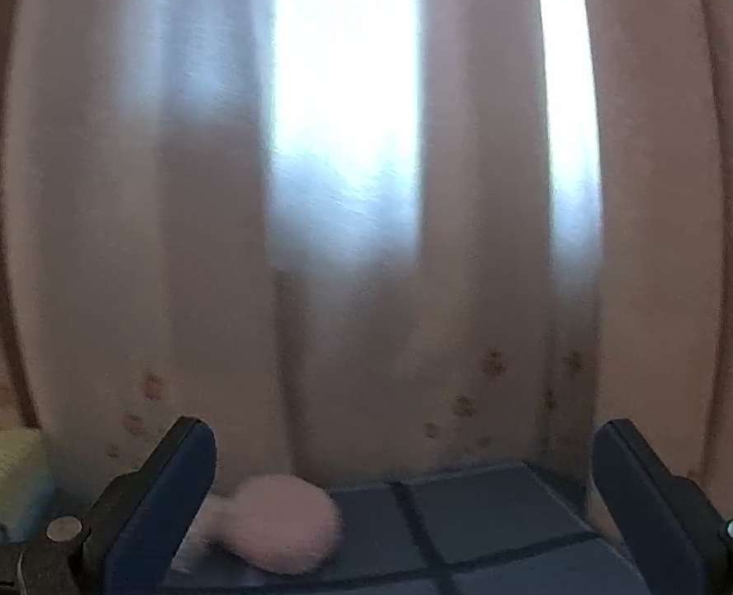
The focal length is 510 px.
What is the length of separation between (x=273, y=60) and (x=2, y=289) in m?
0.24

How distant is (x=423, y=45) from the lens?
29.3 centimetres

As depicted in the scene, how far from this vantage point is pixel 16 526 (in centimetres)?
24.2

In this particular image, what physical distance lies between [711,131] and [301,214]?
0.24 m

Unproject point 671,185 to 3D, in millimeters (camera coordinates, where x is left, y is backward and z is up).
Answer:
(-153, -219, 56)

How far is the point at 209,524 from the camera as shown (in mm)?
259

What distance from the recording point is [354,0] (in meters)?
0.29

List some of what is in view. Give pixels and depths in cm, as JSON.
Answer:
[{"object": "pink soft puff", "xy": [286, 521], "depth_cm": 25.7}]

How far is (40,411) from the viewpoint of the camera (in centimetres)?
30.8

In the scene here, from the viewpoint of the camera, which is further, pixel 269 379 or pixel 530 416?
pixel 530 416

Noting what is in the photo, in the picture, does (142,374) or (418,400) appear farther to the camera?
(418,400)

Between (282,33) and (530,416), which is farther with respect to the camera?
(530,416)

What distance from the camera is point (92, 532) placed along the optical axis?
6.9 cm

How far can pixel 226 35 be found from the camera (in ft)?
0.88

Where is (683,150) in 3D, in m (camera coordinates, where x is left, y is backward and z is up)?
(-0.158, -0.213, 0.073)

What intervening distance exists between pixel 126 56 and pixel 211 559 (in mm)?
301

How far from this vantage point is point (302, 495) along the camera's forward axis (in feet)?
0.91

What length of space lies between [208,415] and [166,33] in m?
0.24
